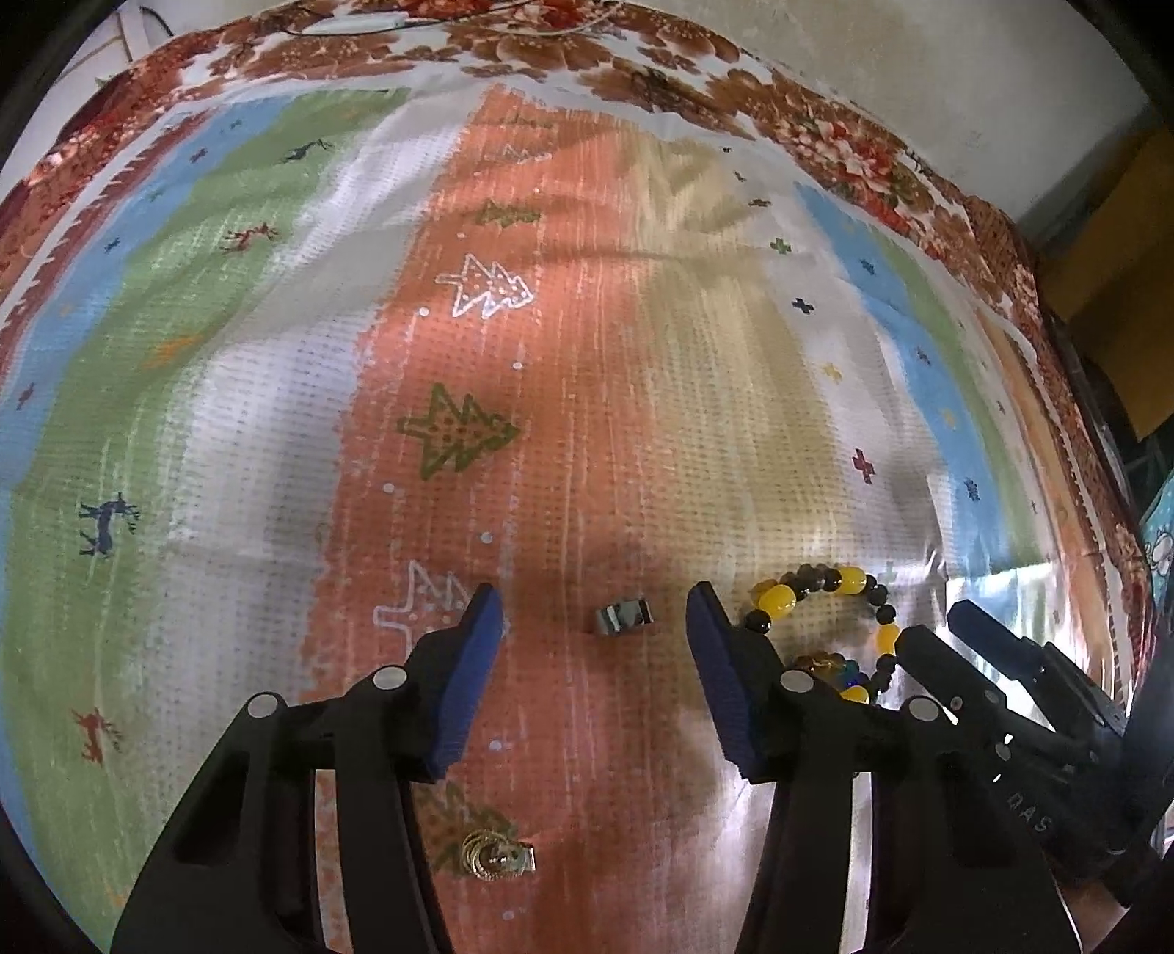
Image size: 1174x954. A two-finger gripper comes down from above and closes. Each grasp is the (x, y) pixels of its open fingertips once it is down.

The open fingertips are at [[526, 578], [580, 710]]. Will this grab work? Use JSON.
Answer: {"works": false, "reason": "misses"}

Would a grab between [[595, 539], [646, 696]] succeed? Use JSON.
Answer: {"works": true}

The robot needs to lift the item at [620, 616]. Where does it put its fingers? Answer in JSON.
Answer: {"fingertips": [[608, 572], [632, 663]]}

